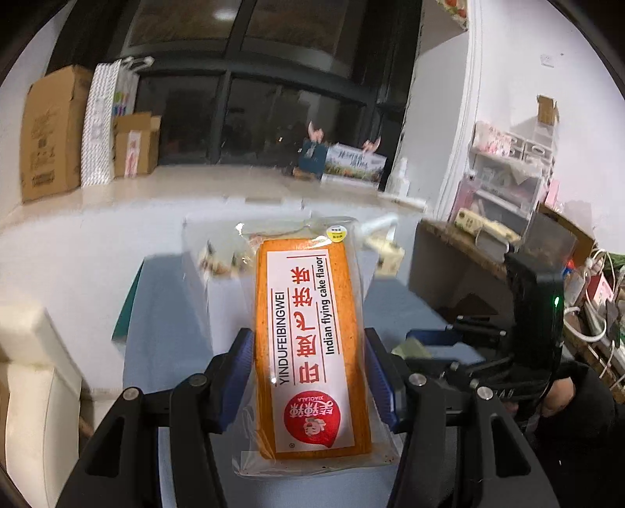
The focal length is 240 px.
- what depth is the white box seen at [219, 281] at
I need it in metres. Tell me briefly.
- The camera is 0.241 metres from the white box seen at [219, 281].
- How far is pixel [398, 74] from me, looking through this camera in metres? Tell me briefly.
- Roughly 0.848 metres from the viewpoint.
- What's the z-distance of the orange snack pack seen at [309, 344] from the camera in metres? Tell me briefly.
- Estimated at 0.117 metres.
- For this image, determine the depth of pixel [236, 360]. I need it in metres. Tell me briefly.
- Maybe 0.091 metres.
